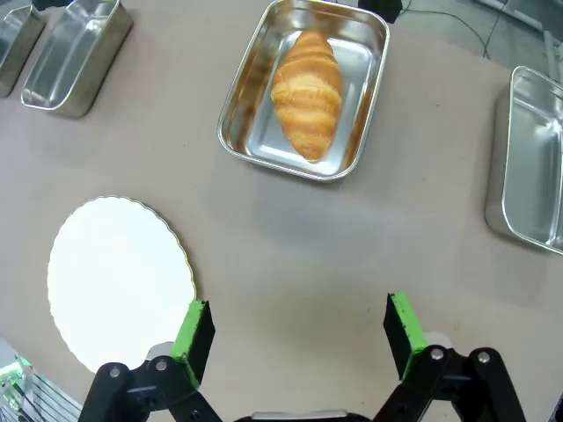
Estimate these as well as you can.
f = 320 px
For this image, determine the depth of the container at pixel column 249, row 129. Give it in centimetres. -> 31.7
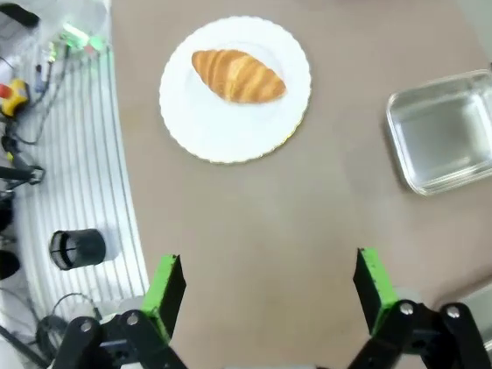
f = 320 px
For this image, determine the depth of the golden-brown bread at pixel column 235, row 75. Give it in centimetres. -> 39.9
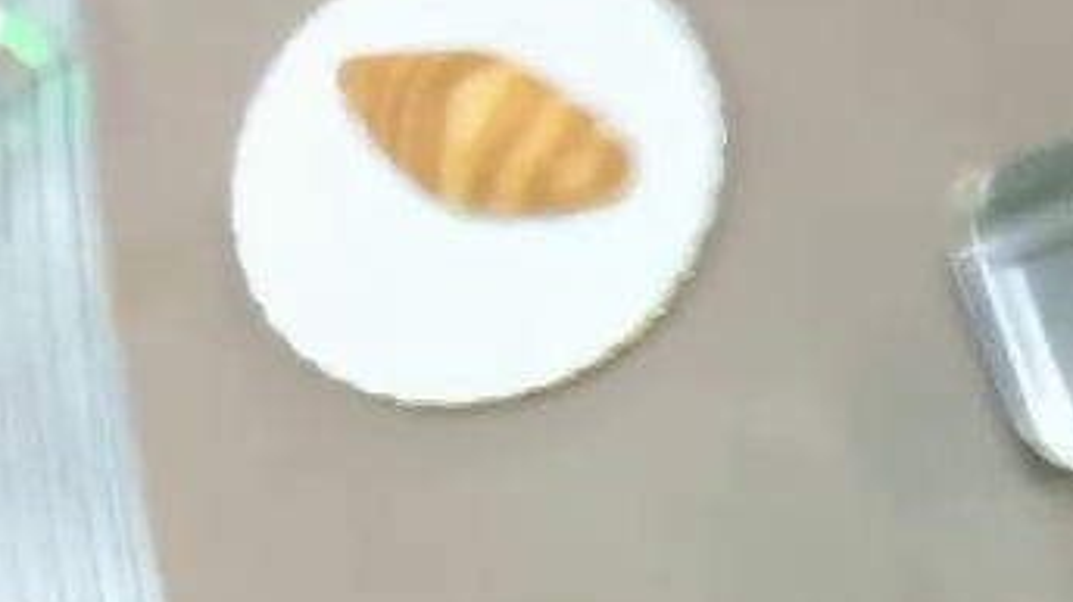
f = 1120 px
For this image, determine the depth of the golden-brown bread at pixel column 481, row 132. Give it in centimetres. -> 44.1
